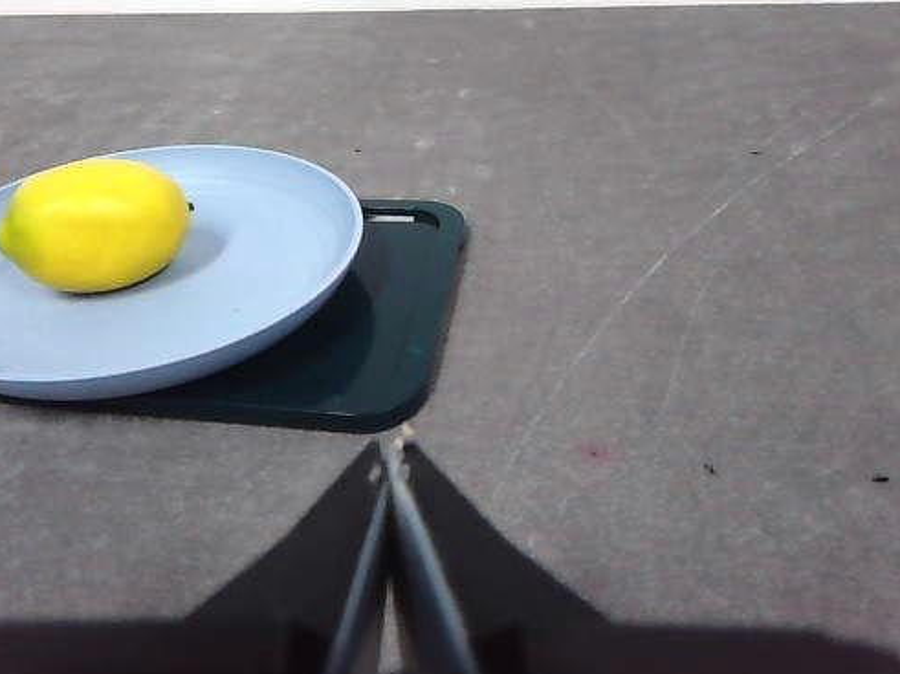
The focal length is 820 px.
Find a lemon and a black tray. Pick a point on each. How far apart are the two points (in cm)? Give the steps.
Lemon: pixel (92, 224), depth ≈ 33.5 cm
Black tray: pixel (352, 370), depth ≈ 31.8 cm
Offset in the image plane ≈ 12.1 cm
Depth offset = 33.5 − 31.8 = 1.7 cm
Straight-line distance = √(offset in the image plane² + depth offset²) = √(12.1² + 1.7²) = 12.2 cm
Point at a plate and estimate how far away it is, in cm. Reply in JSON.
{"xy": [275, 231], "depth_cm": 39.3}
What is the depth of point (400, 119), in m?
0.530
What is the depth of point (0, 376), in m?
0.285
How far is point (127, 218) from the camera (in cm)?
33.9
